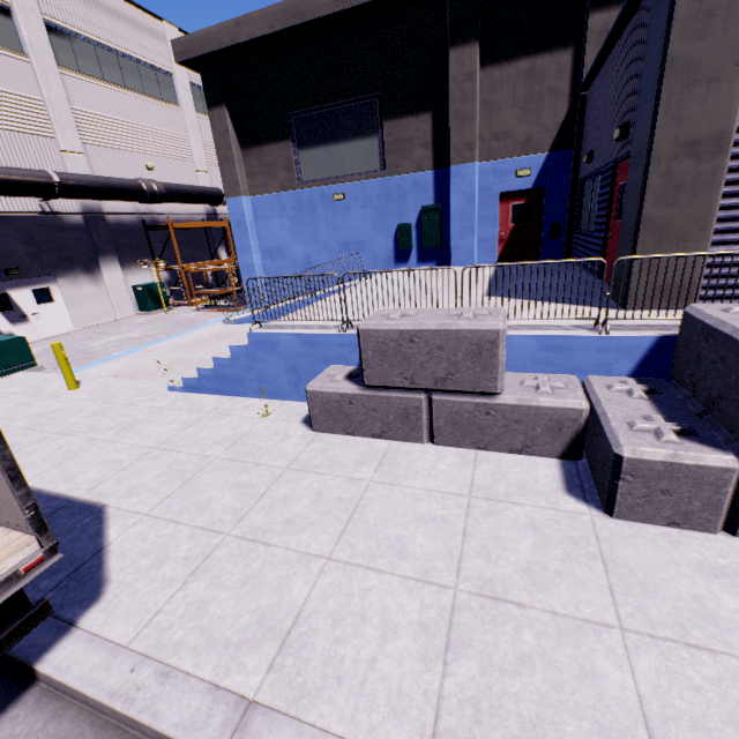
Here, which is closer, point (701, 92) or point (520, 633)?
point (520, 633)

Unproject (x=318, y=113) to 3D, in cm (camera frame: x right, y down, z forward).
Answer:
(-204, -1018, 1470)

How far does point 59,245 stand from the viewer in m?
16.4

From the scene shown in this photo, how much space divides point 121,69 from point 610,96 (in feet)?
74.6

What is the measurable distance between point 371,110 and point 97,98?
548 inches

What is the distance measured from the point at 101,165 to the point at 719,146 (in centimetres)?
2305

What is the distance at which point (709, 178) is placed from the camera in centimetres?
525

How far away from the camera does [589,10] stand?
10.7 meters

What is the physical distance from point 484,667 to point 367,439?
3367mm

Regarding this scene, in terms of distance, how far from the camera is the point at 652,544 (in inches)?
139

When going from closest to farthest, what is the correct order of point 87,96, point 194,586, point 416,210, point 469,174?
point 194,586, point 469,174, point 416,210, point 87,96

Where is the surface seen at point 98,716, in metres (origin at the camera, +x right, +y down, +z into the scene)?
(-2.03, 2.60, 2.77)

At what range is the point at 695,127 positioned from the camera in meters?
5.11

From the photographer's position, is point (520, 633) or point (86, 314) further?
point (86, 314)

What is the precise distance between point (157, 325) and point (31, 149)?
8.49m

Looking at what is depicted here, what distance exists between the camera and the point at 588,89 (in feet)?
36.5

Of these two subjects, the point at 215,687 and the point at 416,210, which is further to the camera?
the point at 416,210

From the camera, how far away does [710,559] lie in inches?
131

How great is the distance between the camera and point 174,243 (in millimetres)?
19812

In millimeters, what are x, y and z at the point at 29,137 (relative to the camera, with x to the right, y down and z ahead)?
(-14042, -9560, 15258)

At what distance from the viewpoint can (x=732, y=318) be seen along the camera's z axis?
388cm

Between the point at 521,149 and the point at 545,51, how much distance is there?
265 cm

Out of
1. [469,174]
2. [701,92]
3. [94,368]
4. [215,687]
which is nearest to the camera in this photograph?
[215,687]
